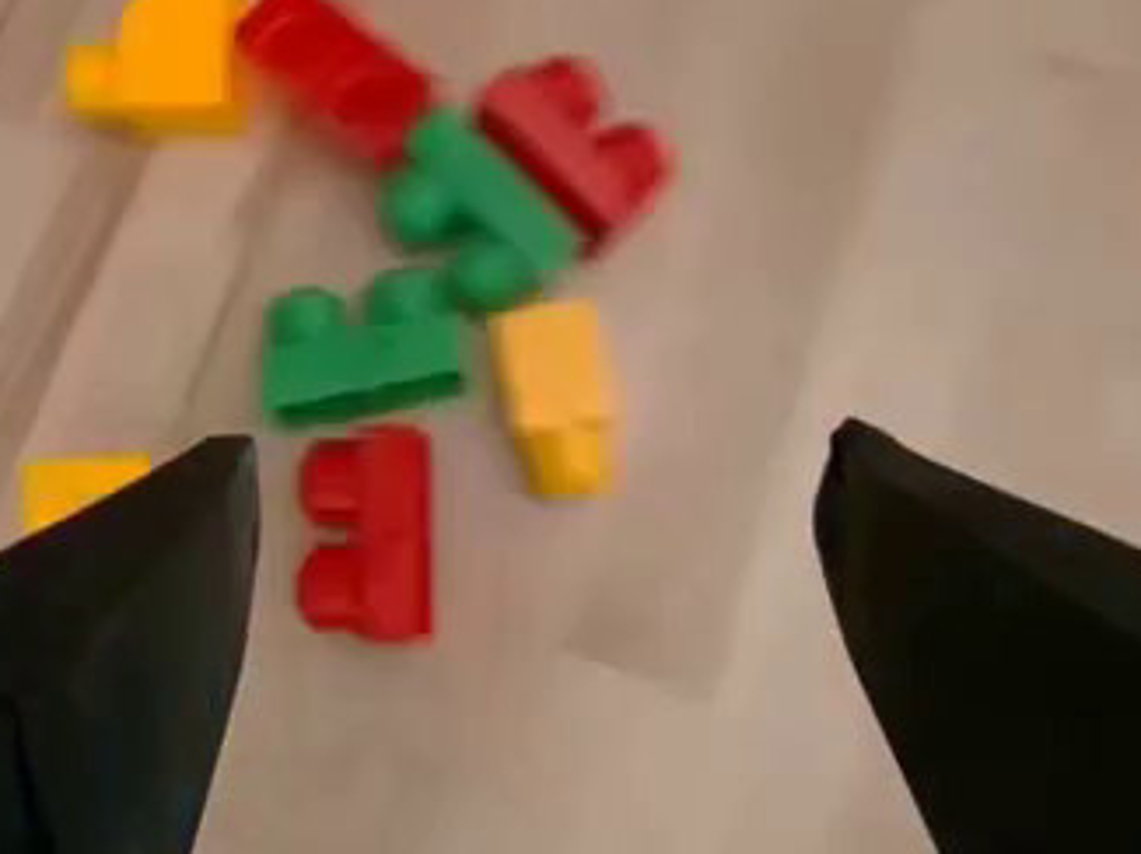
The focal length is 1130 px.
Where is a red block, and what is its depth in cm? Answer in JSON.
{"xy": [365, 474], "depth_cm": 33.8}
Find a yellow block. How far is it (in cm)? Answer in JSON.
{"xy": [155, 85], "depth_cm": 36.7}
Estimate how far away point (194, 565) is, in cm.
8.3
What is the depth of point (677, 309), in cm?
37.8
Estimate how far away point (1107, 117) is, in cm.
39.2
